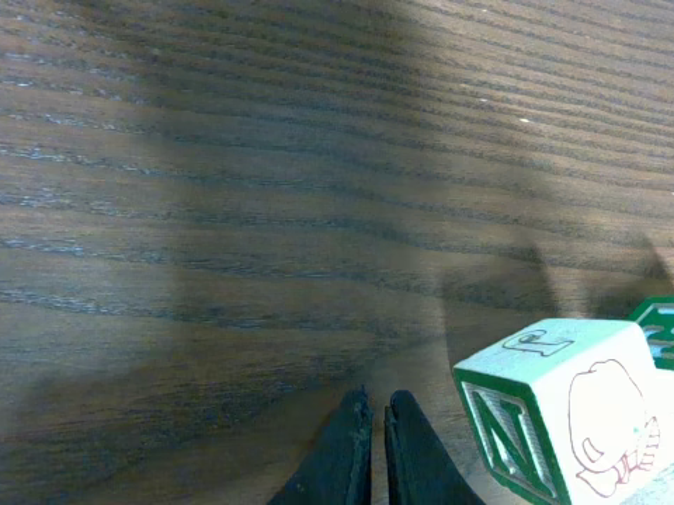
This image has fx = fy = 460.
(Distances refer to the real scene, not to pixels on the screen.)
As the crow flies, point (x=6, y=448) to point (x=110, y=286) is 1.2 in.
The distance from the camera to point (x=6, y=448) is 3.2 in.
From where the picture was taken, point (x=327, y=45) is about 4.2 in away.
